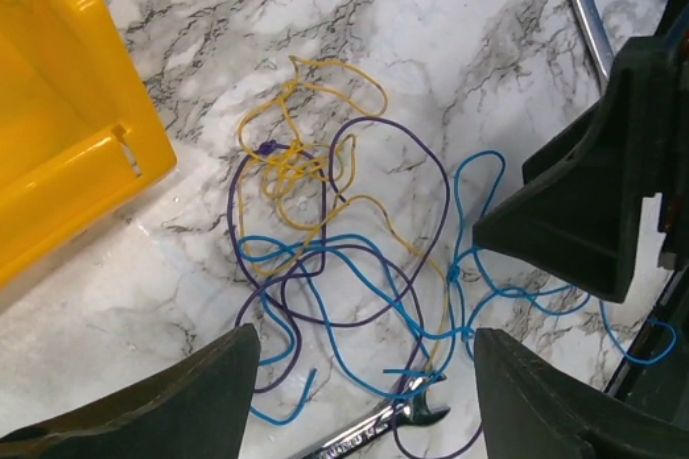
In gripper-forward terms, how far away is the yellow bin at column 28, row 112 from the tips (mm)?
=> ~95 mm.
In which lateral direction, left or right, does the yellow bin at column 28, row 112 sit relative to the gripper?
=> Left.
